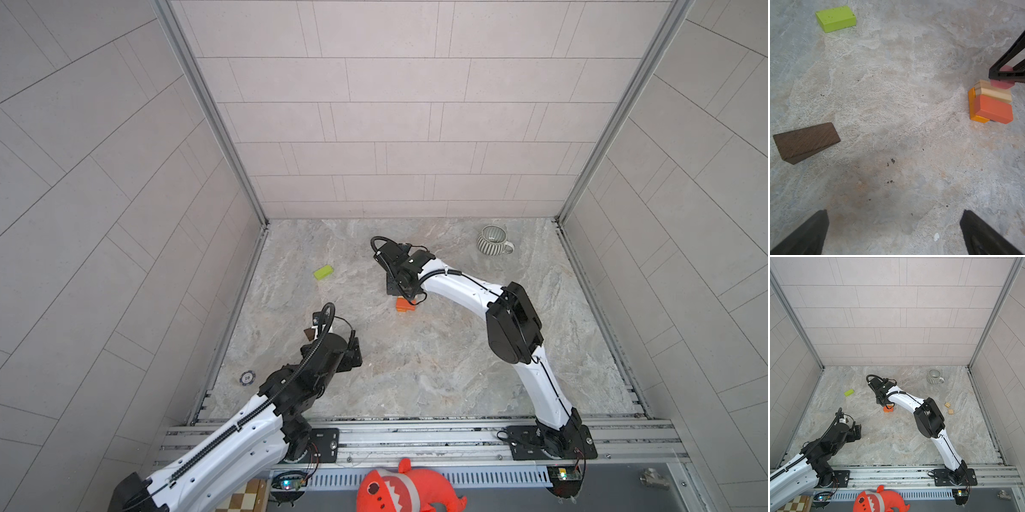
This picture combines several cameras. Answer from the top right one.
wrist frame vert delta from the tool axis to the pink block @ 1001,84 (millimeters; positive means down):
-56
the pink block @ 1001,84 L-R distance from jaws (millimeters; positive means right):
+166
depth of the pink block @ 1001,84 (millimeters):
219
